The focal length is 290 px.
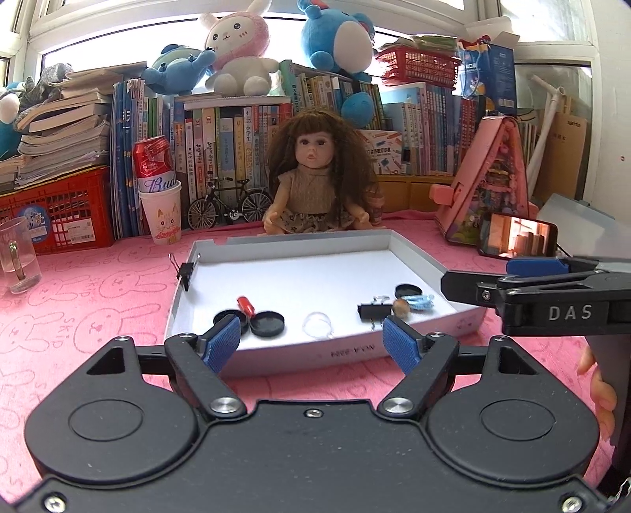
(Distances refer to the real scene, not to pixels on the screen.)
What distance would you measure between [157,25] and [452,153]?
0.864m

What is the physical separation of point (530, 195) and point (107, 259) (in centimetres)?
101.8

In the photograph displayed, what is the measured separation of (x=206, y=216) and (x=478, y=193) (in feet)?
1.677

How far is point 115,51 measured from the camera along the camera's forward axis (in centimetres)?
50.2

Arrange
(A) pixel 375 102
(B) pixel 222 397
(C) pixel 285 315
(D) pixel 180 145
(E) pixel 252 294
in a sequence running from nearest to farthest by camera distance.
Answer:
(B) pixel 222 397, (C) pixel 285 315, (E) pixel 252 294, (D) pixel 180 145, (A) pixel 375 102

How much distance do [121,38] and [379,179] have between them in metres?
0.771

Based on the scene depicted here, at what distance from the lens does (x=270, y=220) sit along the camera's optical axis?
0.450 m

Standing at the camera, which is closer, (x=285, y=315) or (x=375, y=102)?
(x=285, y=315)

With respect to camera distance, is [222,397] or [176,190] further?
[176,190]

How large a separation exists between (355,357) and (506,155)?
0.449 meters

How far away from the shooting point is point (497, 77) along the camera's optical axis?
0.602 m

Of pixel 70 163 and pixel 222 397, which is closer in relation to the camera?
pixel 222 397

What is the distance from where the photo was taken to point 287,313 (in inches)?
11.98

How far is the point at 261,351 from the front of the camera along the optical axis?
206 mm

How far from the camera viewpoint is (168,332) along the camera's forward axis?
212mm

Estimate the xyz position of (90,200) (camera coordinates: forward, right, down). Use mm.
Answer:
(420, -407, -89)

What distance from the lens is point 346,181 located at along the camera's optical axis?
0.495 metres

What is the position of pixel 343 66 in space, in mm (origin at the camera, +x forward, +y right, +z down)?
(575, 67, -414)

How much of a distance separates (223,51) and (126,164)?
318mm

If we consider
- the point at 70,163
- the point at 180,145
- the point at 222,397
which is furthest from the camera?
the point at 180,145

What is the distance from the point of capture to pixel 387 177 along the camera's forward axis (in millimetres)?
620

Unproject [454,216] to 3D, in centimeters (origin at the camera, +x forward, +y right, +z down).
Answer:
(48.4, 25.2, -5.8)

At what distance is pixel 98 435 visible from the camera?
3.9cm
